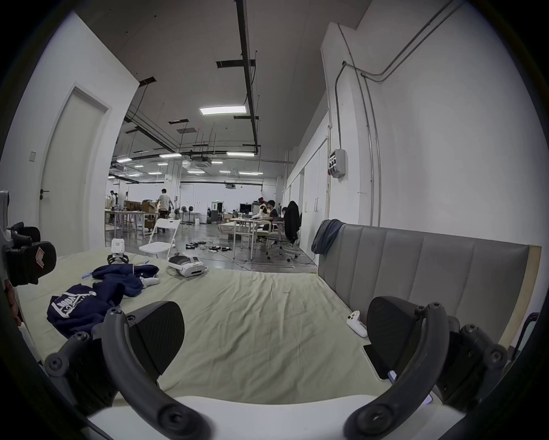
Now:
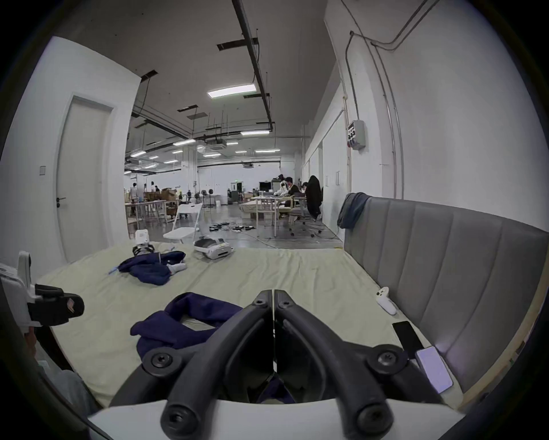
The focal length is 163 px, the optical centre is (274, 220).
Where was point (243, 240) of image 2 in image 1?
[218, 261]
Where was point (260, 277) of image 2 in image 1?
[231, 298]
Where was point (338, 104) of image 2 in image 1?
[323, 133]
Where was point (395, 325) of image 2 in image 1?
[366, 347]
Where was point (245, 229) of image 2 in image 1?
[222, 250]
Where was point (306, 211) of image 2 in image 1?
[283, 235]
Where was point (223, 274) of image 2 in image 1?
[194, 292]
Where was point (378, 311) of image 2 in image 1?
[348, 334]
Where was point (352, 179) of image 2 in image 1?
[330, 205]
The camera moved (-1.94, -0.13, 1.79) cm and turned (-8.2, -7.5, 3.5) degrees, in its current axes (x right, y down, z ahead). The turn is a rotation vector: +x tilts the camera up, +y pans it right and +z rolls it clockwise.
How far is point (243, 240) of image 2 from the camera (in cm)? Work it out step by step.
In image 1: (218, 261)
Lens distortion: small
With the camera's turn undone = (218, 261) rotated by (8.2, 7.5, -3.5) degrees = (244, 238)
Disparity in y = 238 - 240 = -2 px, too small to triangulate
Depth ~ 287.9 cm
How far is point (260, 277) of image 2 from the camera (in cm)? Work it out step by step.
In image 1: (231, 298)
Lens distortion: too large to triangulate
Depth ~ 71.5 cm
